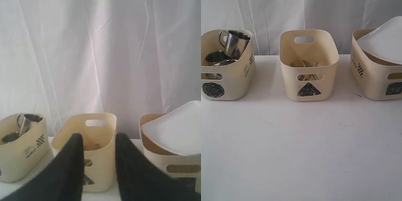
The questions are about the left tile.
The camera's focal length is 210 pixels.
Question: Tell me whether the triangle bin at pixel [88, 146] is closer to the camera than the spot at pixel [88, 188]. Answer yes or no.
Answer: No

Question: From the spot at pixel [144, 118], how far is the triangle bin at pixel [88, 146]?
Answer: Roughly 24.8 centimetres in a straight line.

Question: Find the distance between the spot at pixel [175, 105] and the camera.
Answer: 81.7 centimetres or so.

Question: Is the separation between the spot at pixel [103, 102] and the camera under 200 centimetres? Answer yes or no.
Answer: Yes

